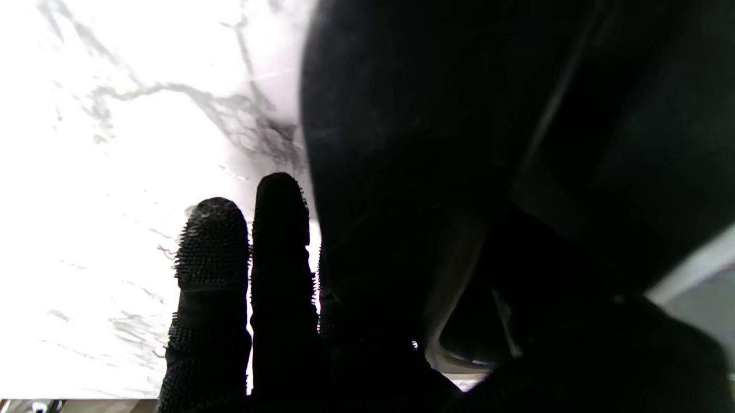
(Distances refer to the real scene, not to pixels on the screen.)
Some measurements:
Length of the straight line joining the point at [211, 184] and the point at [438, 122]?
About 0.095 metres.
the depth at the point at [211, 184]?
About 0.132 metres.
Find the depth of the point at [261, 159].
About 0.123 metres.
